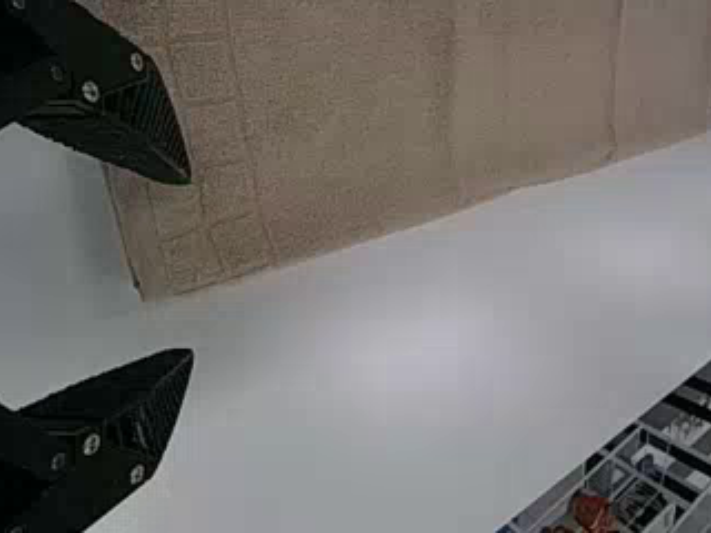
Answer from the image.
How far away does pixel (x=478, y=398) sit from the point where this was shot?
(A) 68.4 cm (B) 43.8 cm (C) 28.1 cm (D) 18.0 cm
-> (B) 43.8 cm
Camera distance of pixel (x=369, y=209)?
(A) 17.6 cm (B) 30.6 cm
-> (B) 30.6 cm
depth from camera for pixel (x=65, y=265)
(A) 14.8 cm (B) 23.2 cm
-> (B) 23.2 cm
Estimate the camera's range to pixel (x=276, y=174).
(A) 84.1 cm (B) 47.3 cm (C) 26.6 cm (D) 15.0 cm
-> (C) 26.6 cm
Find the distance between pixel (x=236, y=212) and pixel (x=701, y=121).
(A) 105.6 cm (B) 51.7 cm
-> (B) 51.7 cm
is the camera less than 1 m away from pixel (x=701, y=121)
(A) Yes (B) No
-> (A) Yes
